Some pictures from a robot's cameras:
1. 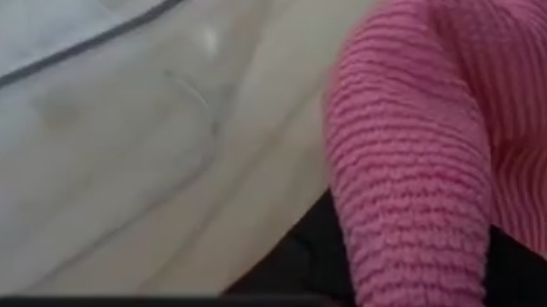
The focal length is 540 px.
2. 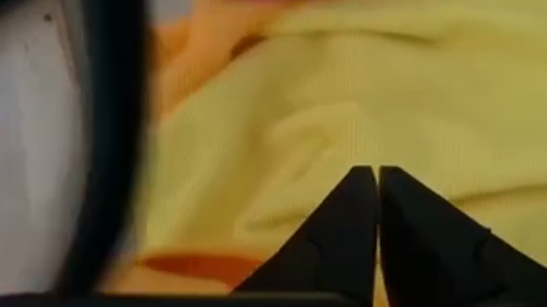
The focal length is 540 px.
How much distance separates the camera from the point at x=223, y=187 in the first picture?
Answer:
17.9 centimeters.
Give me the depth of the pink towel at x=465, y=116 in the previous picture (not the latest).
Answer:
8.1 centimeters.
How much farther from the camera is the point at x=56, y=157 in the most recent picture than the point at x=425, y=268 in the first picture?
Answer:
28.5 centimeters.
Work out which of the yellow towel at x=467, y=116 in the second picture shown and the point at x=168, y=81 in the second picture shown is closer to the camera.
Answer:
The yellow towel at x=467, y=116 in the second picture shown.
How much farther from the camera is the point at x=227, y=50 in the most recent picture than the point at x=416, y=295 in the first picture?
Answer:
20.1 centimeters.
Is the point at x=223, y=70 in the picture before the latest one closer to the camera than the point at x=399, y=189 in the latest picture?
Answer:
No.
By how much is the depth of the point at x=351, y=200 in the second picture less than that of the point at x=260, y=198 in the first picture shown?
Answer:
9.2 centimeters.
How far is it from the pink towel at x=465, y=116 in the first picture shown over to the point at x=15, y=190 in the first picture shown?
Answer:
13.5 centimeters.
